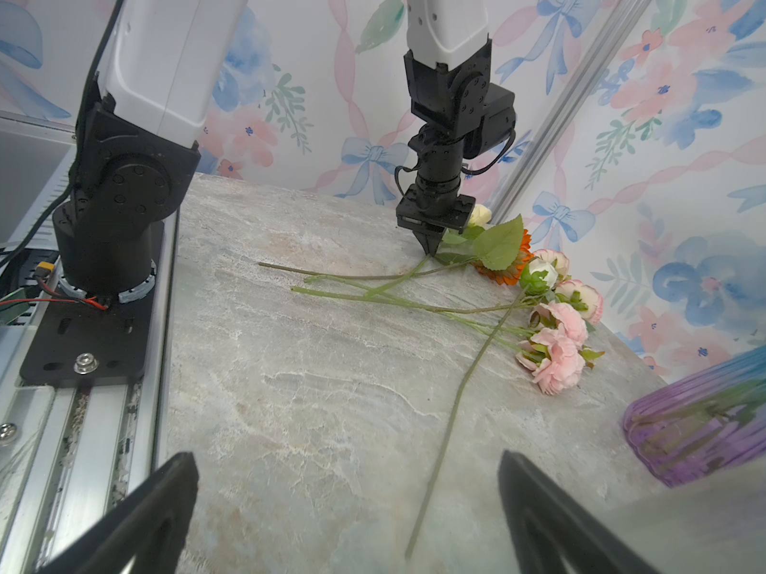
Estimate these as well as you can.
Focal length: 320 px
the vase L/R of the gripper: Right
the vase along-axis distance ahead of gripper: 0.18 m
